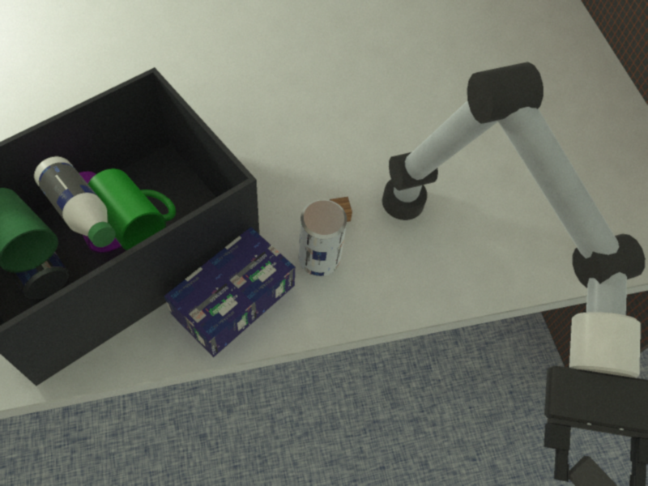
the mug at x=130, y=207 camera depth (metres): 0.818
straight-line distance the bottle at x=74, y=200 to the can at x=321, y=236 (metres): 0.326
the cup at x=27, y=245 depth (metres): 0.881
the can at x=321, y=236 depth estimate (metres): 0.865
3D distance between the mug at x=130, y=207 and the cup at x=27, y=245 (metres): 0.184
